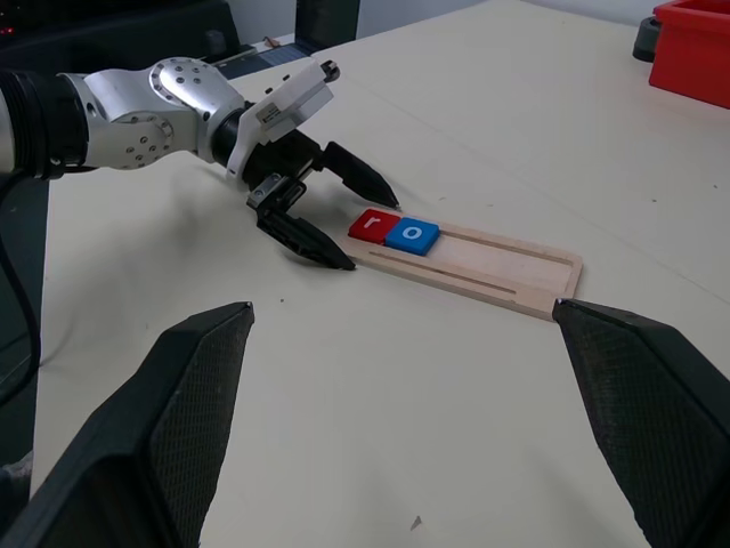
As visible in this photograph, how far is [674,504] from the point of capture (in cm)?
6.4

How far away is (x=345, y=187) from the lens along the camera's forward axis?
39.6 centimetres

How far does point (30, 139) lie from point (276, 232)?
157 mm

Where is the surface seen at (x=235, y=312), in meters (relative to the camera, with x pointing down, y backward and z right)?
(0.008, -0.094, -0.026)

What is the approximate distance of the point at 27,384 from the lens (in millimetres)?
281

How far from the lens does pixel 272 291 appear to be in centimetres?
31.9

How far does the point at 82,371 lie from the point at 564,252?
0.326 metres

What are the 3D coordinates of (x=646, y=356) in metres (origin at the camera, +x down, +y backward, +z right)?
(0.013, -0.071, 0.046)

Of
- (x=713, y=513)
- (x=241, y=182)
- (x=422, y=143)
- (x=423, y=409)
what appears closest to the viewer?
(x=713, y=513)

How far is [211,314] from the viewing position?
9.1 centimetres

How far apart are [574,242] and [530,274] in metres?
0.054

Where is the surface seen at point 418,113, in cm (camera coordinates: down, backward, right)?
(-17.5, -49.7, 6.5)

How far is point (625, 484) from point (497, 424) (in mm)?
158

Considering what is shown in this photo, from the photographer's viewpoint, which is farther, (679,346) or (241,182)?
(241,182)

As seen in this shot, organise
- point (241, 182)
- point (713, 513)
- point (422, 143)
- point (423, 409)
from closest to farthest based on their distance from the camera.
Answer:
1. point (713, 513)
2. point (423, 409)
3. point (241, 182)
4. point (422, 143)

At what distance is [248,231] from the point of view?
370 millimetres

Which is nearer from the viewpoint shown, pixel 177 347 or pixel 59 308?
pixel 177 347

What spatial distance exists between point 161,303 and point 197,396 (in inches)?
10.95

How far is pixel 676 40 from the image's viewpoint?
0.462 metres

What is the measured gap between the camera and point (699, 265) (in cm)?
29.2

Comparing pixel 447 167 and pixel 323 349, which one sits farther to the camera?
pixel 447 167

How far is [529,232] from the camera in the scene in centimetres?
33.6

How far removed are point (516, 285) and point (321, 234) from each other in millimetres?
133
